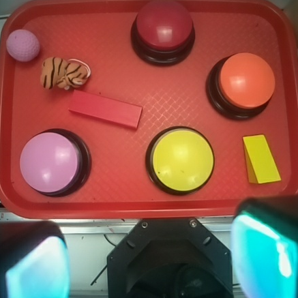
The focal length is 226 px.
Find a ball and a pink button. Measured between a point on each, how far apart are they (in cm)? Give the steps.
Ball: pixel (23, 45), depth ≈ 26.6 cm
Pink button: pixel (51, 162), depth ≈ 25.7 cm
Offset in the image plane ≈ 15.0 cm
Depth offset = 26.6 - 25.7 = 0.9 cm
Total distance = sqrt(offset in the image plane^2 + depth offset^2) = sqrt(15.0^2 + 0.9^2) = 15.0 cm
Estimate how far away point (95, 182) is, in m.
0.287
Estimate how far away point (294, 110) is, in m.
0.294
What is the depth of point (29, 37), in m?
0.269
